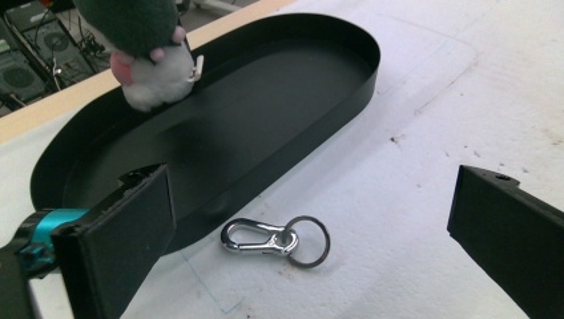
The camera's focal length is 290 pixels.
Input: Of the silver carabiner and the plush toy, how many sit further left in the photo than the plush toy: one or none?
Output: none
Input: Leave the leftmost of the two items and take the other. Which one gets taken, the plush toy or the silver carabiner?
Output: the silver carabiner
